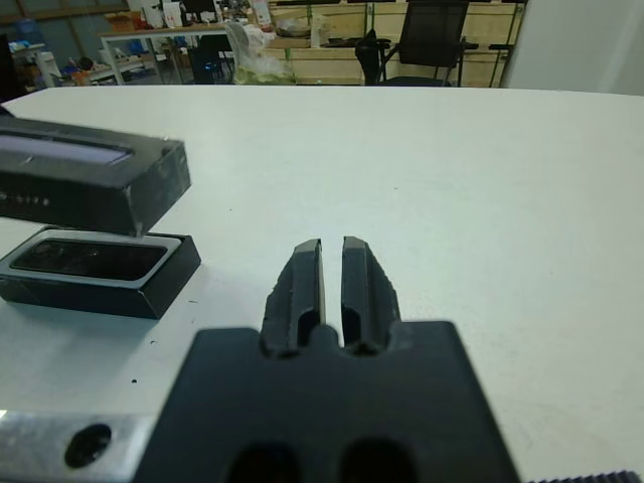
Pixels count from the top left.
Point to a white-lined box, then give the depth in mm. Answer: column 151, row 288, 153 millimeters
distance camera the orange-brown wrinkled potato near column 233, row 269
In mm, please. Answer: No orange-brown wrinkled potato in view, so I can't say.
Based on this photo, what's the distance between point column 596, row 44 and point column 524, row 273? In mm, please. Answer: 2674 millimeters.
